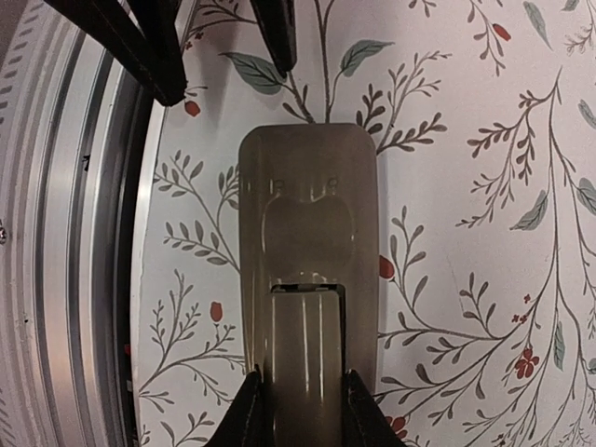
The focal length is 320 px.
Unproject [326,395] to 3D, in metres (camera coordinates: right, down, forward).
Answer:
(0.008, 0.051, 0.083)

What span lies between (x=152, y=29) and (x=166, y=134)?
0.05 metres

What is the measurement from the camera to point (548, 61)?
11.6 cm

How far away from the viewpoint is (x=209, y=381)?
0.12 m

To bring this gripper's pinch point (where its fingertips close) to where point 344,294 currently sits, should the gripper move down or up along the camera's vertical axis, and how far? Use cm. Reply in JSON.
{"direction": "up", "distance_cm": 2.9}

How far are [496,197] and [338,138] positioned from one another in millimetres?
75

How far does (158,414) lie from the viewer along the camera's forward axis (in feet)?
0.41

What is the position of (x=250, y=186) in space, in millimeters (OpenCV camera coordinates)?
(-16, -11, 104)

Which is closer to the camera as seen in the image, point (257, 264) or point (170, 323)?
point (257, 264)

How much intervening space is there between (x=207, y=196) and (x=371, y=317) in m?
0.08

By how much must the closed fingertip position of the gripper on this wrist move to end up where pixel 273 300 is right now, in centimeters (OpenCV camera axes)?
(-0.9, -2.8, 0.1)

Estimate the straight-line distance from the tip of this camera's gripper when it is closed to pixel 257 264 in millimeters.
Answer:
42

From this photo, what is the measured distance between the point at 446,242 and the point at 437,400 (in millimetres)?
72

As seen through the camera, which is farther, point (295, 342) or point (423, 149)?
point (423, 149)

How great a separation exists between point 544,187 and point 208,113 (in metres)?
0.15

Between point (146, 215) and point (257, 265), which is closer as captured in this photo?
point (257, 265)

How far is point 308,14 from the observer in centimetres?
12.5

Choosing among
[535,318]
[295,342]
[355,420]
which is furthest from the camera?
[535,318]

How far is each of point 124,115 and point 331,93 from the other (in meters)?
0.10

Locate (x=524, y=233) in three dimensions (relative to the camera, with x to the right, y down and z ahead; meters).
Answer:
(0.100, 0.005, 0.116)

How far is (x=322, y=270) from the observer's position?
99 millimetres

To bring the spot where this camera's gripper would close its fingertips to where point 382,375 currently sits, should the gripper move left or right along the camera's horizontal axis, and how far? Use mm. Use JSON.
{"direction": "right", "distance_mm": 33}

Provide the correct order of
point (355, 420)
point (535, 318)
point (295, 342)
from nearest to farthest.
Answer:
1. point (355, 420)
2. point (295, 342)
3. point (535, 318)

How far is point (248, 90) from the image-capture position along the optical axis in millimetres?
126

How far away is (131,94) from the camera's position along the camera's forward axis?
13.5 centimetres

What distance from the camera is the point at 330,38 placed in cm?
12.4

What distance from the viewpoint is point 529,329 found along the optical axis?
0.12 metres
